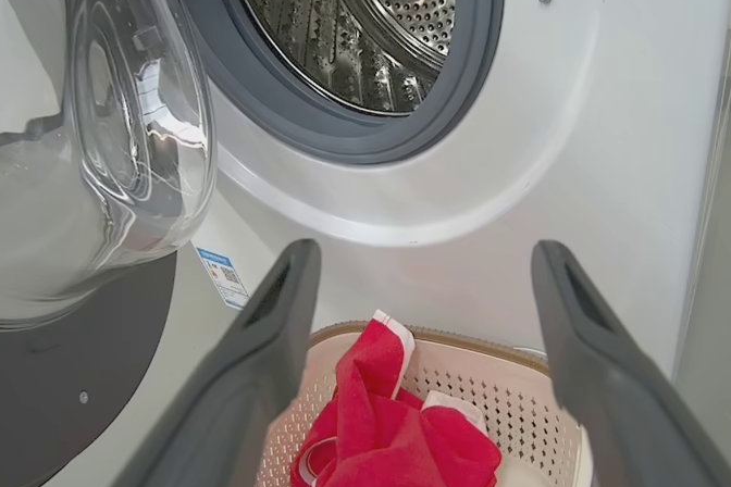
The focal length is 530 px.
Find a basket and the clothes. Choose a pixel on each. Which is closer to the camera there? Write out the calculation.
Basket: at (519, 397), depth ≈ 52.1 cm
Clothes: at (388, 462), depth ≈ 43.0 cm
Depths: 43.0 < 52.1
Closer: clothes
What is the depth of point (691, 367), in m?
0.630
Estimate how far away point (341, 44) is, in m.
0.798
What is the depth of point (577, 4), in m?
0.334
